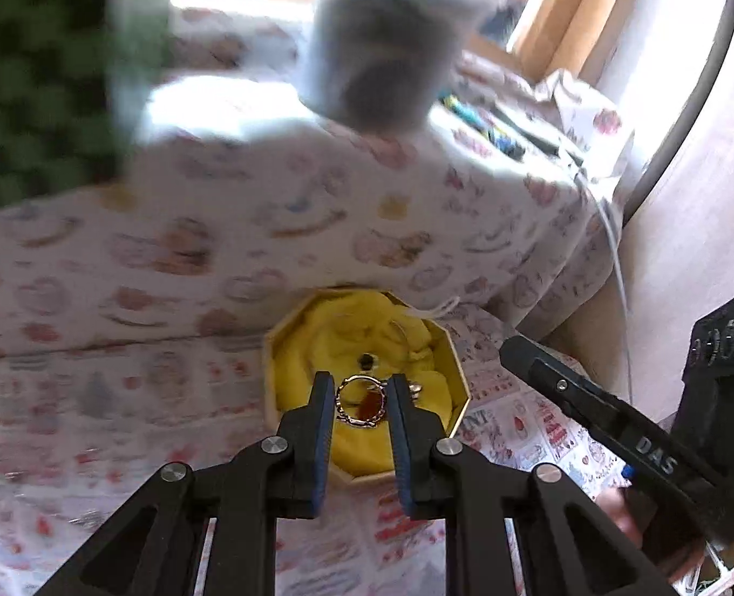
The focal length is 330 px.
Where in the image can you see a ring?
[360,408]

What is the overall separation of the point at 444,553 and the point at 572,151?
32.2 cm

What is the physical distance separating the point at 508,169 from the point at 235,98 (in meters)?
0.156

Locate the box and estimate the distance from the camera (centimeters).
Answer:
(459, 377), 20.0 centimeters

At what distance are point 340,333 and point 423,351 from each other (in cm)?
5.8

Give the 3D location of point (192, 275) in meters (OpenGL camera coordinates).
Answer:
(-0.091, 0.012, -0.156)

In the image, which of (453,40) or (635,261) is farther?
(635,261)

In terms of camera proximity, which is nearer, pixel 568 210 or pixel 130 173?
pixel 130 173

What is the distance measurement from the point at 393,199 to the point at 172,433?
0.183m

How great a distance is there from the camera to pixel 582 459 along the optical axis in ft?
0.789

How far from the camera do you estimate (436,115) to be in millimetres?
188

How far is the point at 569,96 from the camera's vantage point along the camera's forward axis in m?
0.246

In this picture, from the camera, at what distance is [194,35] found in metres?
0.132

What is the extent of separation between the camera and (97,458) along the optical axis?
0.427 ft

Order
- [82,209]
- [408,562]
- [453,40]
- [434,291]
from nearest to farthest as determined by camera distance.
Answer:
1. [82,209]
2. [453,40]
3. [408,562]
4. [434,291]

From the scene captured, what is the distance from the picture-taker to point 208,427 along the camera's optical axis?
17.0 centimetres

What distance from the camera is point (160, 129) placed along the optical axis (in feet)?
0.329

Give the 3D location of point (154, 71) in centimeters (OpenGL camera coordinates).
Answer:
(-9.9, 10.7, -10.4)

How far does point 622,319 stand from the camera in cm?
28.9
